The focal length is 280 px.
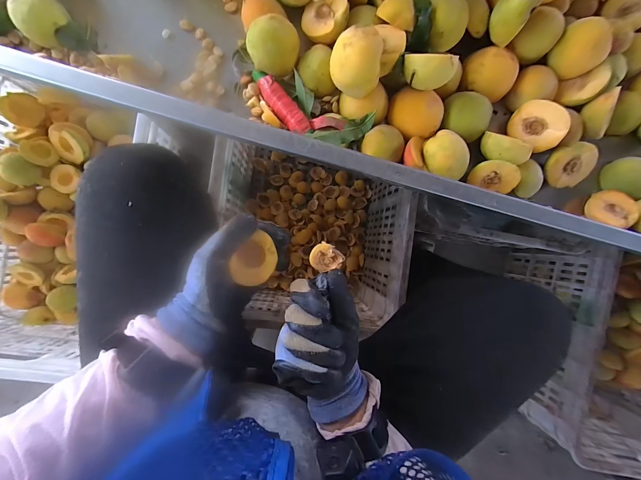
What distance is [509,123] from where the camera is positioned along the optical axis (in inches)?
14.93

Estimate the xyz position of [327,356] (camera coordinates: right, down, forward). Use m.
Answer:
(0.006, 0.108, 0.256)

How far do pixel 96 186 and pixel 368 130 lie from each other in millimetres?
318

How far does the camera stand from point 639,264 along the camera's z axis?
28.54 inches

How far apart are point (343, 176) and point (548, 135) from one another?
47.5 centimetres

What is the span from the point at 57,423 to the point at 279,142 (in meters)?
0.303

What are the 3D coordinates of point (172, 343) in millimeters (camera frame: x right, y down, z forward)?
(-134, 94, 250)

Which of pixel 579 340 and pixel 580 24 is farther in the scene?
pixel 579 340

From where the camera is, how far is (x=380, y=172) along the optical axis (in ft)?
1.006

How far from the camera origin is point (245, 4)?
0.324 metres

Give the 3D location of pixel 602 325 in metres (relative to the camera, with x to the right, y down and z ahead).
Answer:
(0.600, 0.183, 0.585)

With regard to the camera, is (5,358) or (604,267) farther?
(604,267)

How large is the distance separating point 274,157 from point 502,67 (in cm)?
53.5

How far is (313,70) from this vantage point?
32.7 centimetres

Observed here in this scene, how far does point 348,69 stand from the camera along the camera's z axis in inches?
11.45

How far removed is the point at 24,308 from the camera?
0.621 metres

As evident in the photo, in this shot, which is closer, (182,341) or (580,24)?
(182,341)

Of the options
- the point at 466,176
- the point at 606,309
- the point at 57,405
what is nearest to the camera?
the point at 57,405

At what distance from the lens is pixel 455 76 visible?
1.135 feet

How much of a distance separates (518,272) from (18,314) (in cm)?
133.5

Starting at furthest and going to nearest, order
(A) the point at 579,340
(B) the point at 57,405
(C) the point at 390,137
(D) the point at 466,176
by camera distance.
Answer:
(A) the point at 579,340
(D) the point at 466,176
(C) the point at 390,137
(B) the point at 57,405

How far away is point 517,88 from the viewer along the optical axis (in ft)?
1.223

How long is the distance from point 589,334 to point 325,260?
71.5cm
